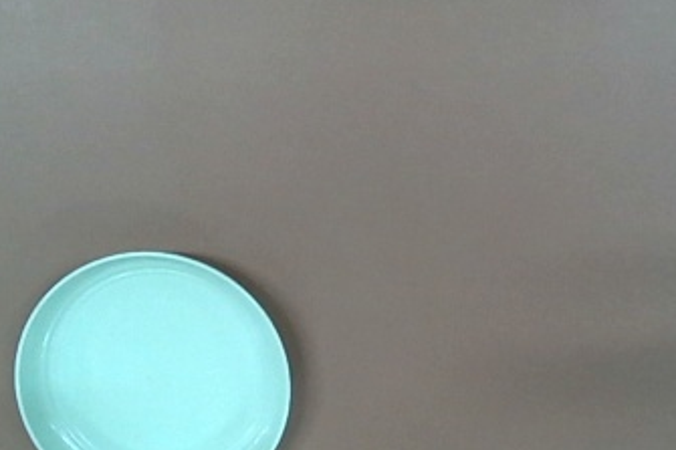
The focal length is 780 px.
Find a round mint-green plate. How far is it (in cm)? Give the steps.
Position in the image: (152, 366)
Edge pixels: (17, 382), (289, 382)
Span in pixels = 289 - 17 = 272 px
Real span ≈ 19.7 cm
Distance from the camera = focal length × real span / span in pixels = 780 × 19.7 / 272 = 56.5 cm
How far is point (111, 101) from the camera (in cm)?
54.9
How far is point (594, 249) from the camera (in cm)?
57.5
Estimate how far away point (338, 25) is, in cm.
54.2
